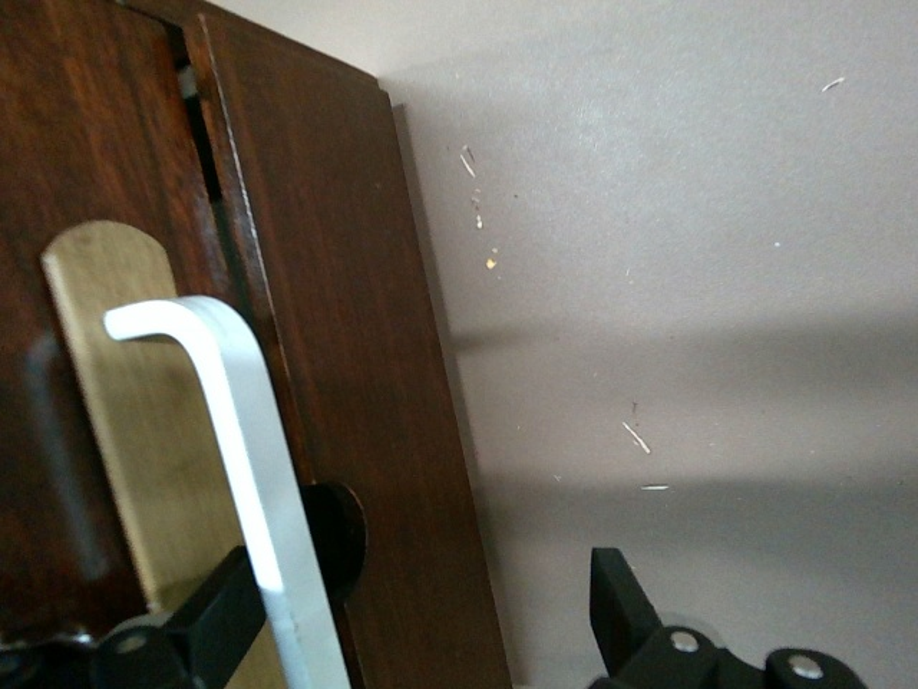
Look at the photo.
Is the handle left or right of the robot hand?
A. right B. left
B
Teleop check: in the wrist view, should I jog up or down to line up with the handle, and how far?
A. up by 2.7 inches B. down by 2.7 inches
A
